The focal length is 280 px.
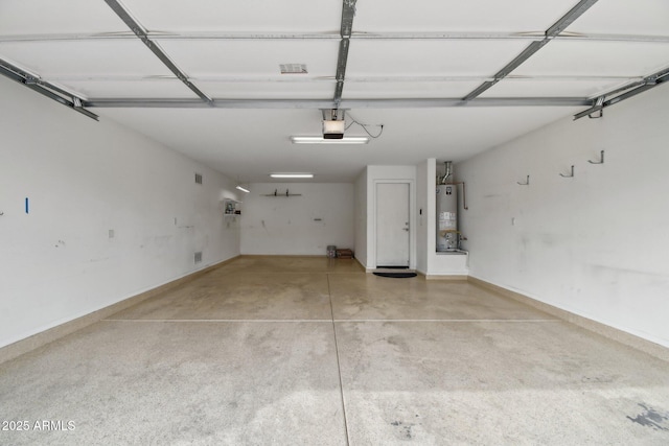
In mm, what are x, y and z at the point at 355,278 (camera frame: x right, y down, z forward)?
(467, 1206, 6074)

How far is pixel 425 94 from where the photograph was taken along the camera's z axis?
288 centimetres

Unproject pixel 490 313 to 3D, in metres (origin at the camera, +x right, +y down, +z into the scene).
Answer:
(2.10, 1.22, 3.74)

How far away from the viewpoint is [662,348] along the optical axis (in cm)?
251

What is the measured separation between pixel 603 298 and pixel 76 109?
6075 millimetres

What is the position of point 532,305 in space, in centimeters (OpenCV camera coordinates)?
(286, 119, 403)

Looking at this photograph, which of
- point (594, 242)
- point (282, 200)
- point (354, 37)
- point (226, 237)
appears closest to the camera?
point (354, 37)

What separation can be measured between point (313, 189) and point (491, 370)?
8.02 m

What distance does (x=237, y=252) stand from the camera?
30.6 ft

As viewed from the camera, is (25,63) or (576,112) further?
(576,112)

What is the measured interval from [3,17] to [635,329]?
18.5ft

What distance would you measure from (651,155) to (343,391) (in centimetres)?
350

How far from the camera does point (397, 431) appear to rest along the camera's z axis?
1632 millimetres

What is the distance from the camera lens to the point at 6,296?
242cm

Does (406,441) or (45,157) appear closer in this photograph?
(406,441)

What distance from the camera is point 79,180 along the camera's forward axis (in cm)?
316

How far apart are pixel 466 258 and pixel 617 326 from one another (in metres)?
3.04

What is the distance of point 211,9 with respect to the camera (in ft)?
5.65

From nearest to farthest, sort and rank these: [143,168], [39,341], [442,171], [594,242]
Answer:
[39,341], [594,242], [143,168], [442,171]

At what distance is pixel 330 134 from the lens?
128 inches

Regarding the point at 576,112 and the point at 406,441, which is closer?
the point at 406,441

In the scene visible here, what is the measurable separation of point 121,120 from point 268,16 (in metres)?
2.99

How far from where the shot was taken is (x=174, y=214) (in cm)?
513
